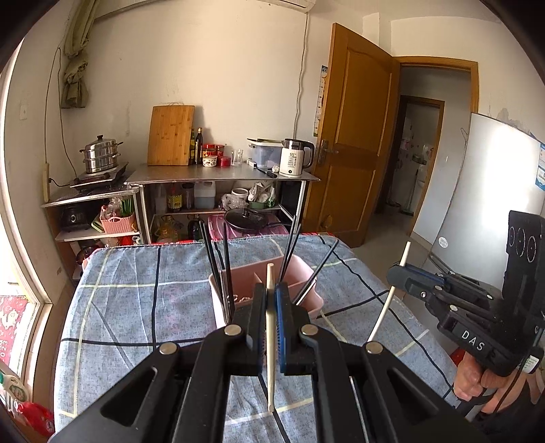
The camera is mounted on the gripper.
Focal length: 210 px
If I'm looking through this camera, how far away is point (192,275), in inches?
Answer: 17.6 inches
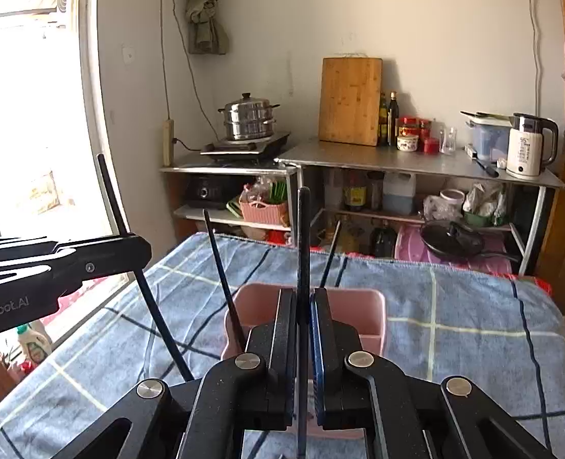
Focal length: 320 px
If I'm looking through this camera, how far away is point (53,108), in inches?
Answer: 86.6 inches
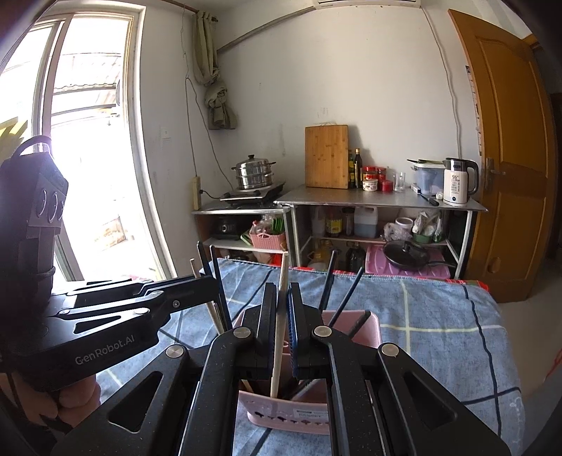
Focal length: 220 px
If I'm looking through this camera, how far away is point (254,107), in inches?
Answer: 57.2 inches
